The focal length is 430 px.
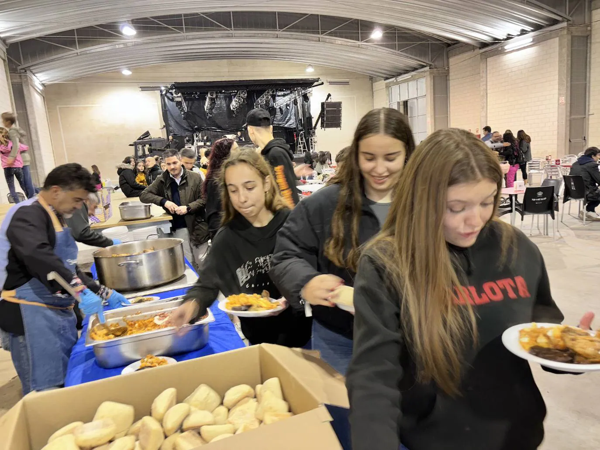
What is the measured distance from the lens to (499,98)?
12.7 meters

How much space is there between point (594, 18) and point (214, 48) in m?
10.1

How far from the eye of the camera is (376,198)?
140 centimetres

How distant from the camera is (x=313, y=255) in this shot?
56.8 inches

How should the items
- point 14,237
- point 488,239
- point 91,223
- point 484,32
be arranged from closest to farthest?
point 488,239
point 14,237
point 91,223
point 484,32

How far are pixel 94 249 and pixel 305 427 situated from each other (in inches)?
136

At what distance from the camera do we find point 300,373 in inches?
40.1

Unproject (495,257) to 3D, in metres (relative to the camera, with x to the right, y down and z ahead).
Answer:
(0.42, 0.07, 0.92)

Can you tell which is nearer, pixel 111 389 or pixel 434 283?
pixel 434 283

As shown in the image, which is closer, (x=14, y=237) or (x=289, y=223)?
(x=289, y=223)

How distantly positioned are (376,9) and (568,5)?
454cm

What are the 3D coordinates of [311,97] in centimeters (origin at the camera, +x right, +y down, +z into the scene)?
(46, -512, 1714)

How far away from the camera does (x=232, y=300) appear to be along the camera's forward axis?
1.57 meters

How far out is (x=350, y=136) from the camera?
1533 mm

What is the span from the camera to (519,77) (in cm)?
1187

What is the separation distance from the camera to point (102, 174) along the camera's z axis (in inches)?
610

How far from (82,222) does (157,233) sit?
67cm

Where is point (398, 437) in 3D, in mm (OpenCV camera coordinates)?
(171, 369, 745)

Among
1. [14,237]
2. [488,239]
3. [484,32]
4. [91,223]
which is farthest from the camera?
[484,32]

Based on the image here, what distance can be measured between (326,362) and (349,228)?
42cm

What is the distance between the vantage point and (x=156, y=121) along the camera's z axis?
16.0 m

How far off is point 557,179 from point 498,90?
23.1 feet
